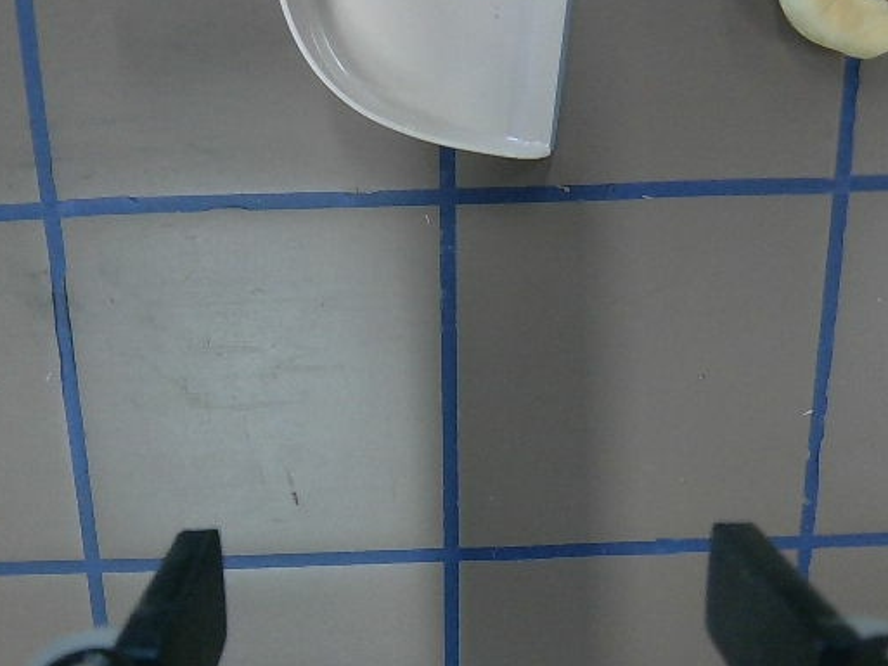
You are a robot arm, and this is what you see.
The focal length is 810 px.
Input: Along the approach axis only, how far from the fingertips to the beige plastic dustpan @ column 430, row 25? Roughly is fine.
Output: 0.34 meters
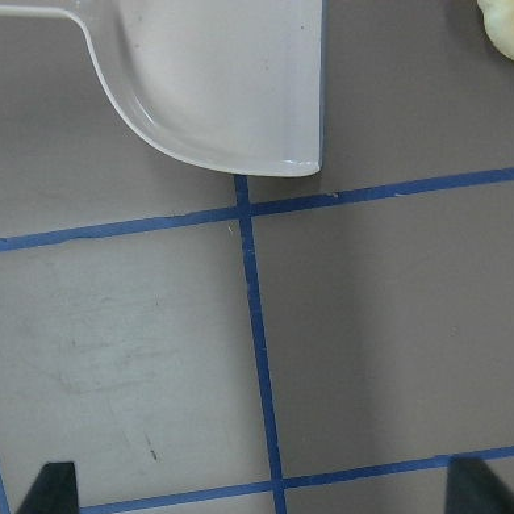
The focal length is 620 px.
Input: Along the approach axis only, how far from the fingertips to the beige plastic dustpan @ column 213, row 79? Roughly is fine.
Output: 0.33 meters
